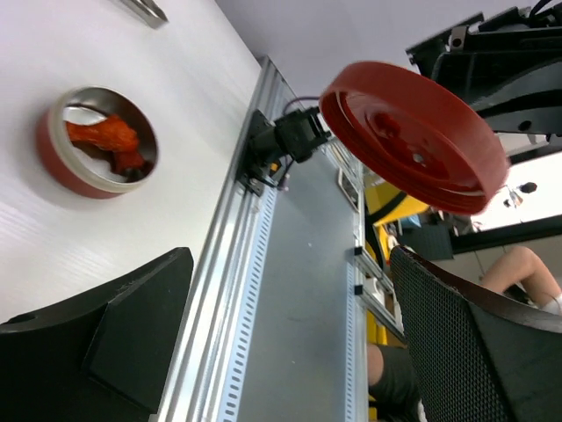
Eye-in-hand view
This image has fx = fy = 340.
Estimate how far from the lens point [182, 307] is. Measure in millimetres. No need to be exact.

139 millimetres.

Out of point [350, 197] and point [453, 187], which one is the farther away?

Point [350, 197].

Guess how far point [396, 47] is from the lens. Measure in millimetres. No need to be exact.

816 millimetres.

